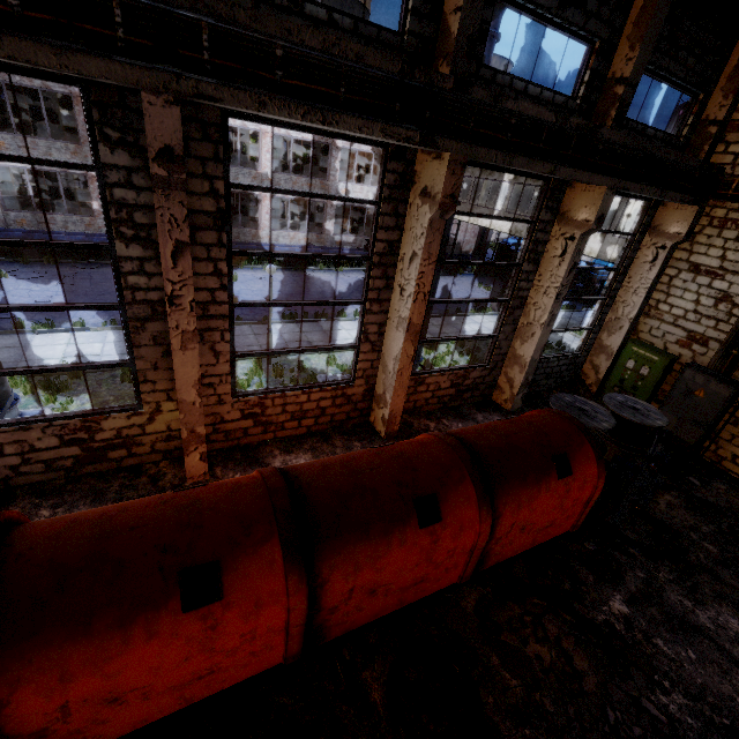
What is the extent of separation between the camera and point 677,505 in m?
8.96

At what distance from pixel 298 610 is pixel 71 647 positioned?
2.19 meters

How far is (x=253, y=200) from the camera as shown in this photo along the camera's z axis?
151 feet

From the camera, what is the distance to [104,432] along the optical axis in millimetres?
6980

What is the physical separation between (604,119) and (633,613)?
10004 millimetres

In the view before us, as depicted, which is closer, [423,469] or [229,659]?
[229,659]

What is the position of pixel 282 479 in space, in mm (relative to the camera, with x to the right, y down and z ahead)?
(-1180, 1492, 5000)

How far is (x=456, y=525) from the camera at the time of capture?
5531 millimetres

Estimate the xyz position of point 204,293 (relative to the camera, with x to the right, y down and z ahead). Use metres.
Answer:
(-2.93, -1.35, 6.58)

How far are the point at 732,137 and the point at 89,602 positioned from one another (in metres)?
16.2

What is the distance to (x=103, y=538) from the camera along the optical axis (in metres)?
3.96

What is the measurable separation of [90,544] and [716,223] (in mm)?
15316

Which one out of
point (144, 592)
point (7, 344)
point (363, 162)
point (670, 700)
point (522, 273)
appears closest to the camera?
point (144, 592)

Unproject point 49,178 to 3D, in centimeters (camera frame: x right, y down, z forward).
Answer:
(-3209, -1914, 3700)

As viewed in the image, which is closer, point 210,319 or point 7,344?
point 210,319

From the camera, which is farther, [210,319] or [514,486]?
[210,319]

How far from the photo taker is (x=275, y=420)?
28.3ft

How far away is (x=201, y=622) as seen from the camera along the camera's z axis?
3.95m

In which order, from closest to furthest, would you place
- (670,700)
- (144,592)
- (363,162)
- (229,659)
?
(144,592) → (229,659) → (670,700) → (363,162)

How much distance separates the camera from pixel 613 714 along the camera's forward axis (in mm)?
5078

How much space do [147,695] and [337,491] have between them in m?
2.90

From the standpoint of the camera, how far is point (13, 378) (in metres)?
9.88

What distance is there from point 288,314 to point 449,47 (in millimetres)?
12068
